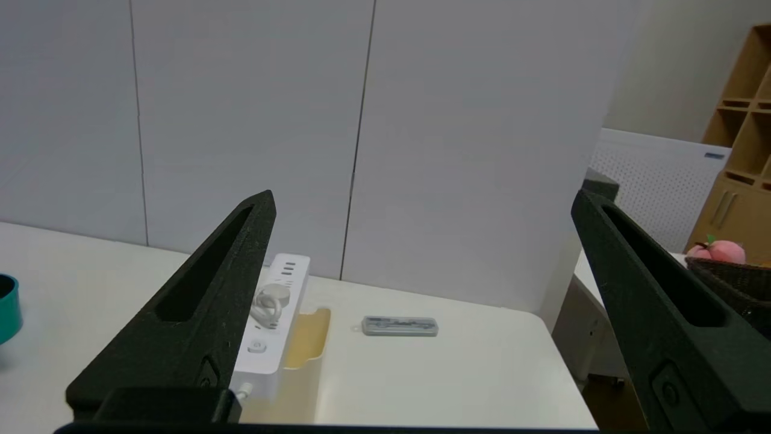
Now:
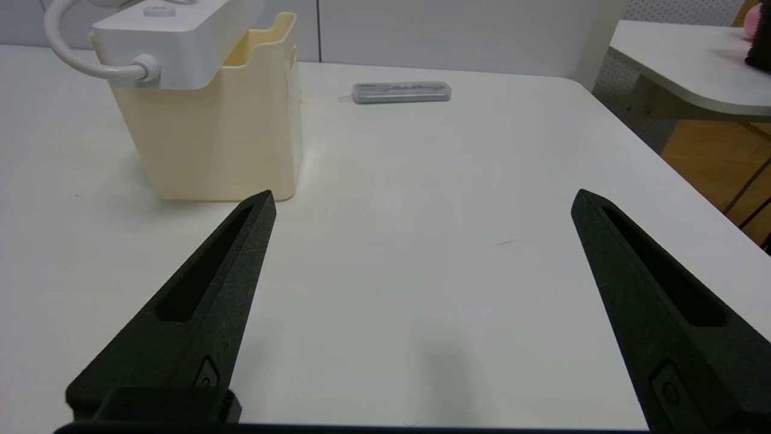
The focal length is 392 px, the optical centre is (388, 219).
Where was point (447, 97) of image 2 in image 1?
[434, 334]
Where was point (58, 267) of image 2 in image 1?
out of view
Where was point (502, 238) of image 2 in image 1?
out of view
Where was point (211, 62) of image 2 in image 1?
[280, 376]
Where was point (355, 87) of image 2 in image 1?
[365, 319]
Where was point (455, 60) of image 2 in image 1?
[445, 291]
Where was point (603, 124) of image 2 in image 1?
[554, 371]
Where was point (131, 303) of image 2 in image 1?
out of view
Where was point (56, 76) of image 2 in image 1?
[143, 284]
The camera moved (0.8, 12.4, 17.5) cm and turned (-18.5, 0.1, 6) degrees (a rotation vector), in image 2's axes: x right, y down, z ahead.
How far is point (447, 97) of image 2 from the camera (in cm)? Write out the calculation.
Match in image 1: (434, 334)
Lens distortion: small
Corrected for the turn = (434, 334) rotated by (18.5, -0.1, -6) degrees = (436, 199)
Shift in y = 199 - 97 = 102 px
Pixels from centre = 199 - 219 = -20 px
Depth = (focal length * move down - pixels from centre * move ahead) / shift = (392 * 12.4 - (-20) * 17.5) / 102 = (4860.8 - (-350)) / 102 = 5210.8 / 102 = 51.1 cm
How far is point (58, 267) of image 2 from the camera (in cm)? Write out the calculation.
Match in image 1: out of view, so can't triangulate
Depth ≈ 25.7 cm
